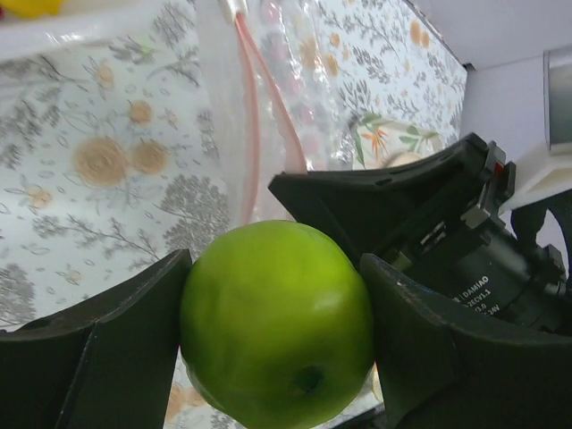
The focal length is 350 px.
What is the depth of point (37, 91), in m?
0.251
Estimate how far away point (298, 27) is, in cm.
42.1
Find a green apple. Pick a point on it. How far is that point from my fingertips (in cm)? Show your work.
Where the fingertips would meet: at (275, 260), depth ≈ 14.9 cm
Green apple: at (277, 321), depth ≈ 10.2 cm
Forward = object depth - fingertip depth = 10.2 - 14.9 = -4.7 cm
Right of the fingertips ≈ 0.1 cm
Down from the fingertips ≈ 1.2 cm
Distance = √(forward² + right² + down²) = √((-4.7)² + 0.1² + 1.2²) = 4.9 cm
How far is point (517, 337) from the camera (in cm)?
6.2
